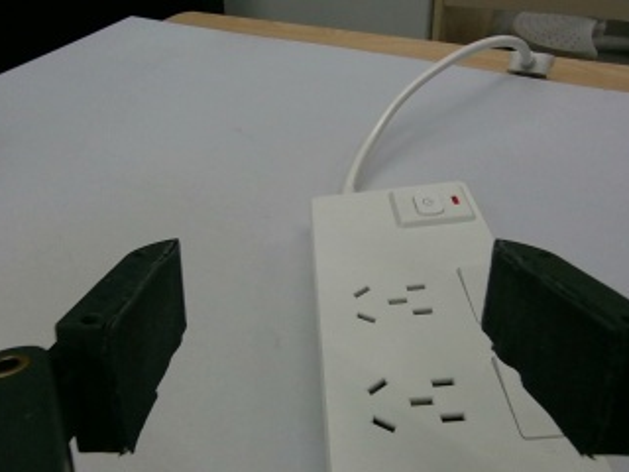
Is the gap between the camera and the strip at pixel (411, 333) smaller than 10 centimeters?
Nope
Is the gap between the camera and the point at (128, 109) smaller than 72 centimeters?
Yep
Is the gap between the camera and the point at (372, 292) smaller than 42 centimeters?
Yep
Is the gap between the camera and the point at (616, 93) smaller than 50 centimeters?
Yep
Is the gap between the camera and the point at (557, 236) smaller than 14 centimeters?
Nope
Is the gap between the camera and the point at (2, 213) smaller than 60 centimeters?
Yep
